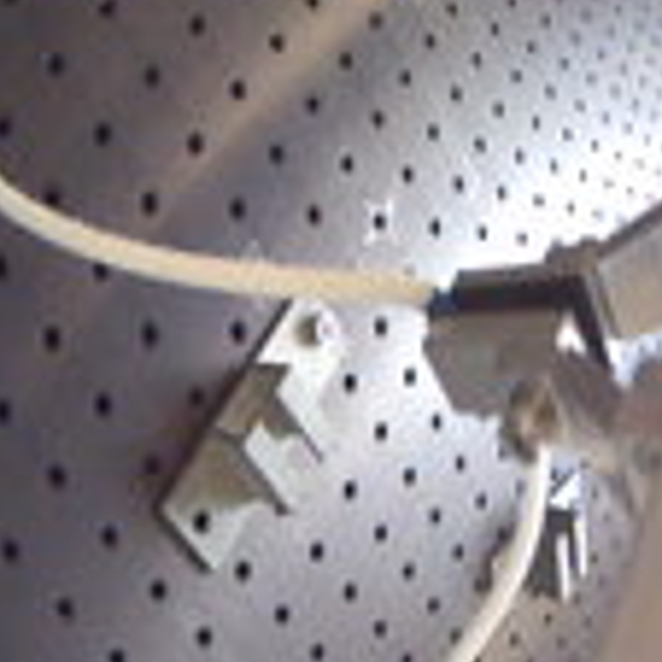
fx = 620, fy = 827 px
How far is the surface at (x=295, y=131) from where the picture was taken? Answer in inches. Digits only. 9.5
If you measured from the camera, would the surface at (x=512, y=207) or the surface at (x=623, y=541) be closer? surface at (x=512, y=207)
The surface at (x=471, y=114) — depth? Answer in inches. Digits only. 12.0
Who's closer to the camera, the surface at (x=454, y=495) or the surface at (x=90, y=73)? surface at (x=90, y=73)
